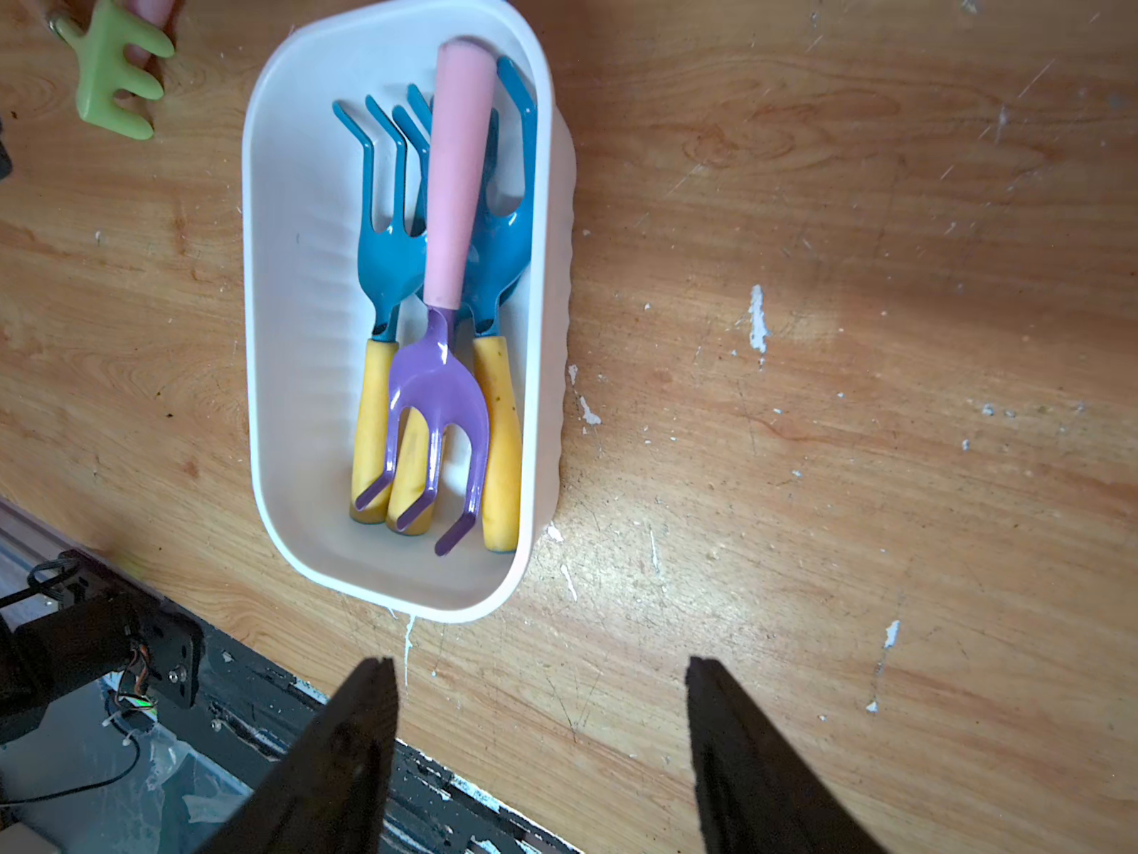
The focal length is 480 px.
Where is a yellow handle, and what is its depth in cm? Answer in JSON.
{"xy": [491, 348], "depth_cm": 23.5}
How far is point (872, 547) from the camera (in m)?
0.208
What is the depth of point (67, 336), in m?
0.429
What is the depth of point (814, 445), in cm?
21.3
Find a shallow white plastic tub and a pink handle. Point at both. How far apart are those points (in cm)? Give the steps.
Shallow white plastic tub: at (368, 51), depth: about 21.9 cm
Pink handle: at (462, 104), depth: about 20.4 cm
Gap across the image: about 5.6 cm
Depth gap = 21.9 - 20.4 = 1.5 cm
Total distance = sqrt(gap across the image^2 + depth gap^2) = sqrt(5.6^2 + 1.5^2) = 5.8 cm
